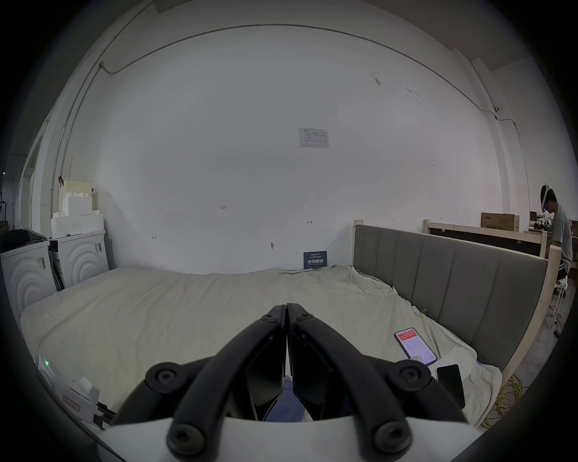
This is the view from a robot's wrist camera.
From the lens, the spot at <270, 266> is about 121.2 cm away.
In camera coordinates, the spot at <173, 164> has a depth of 106.9 cm.
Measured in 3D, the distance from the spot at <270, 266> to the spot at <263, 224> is 30.5 cm.
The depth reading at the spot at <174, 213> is 110.9 cm.
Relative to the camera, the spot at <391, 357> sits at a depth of 33.2 cm.
